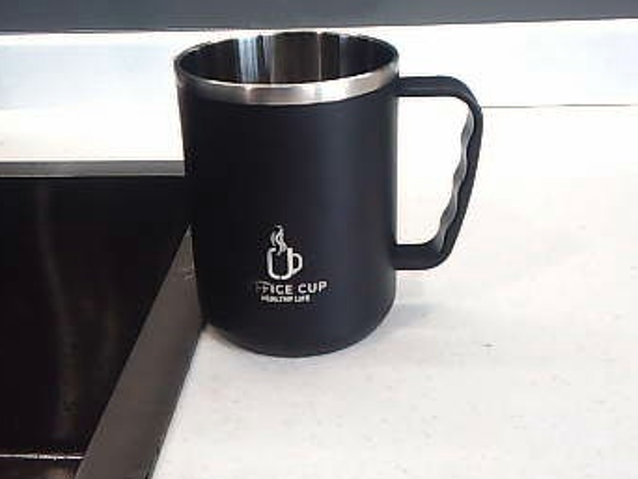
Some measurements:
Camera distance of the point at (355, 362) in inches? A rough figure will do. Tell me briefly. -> The point at (355, 362) appears at a camera distance of 13 inches.
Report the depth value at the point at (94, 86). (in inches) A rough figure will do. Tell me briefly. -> From where the picture was taken, the point at (94, 86) is about 24 inches away.
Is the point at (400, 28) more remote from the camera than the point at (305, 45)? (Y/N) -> Y
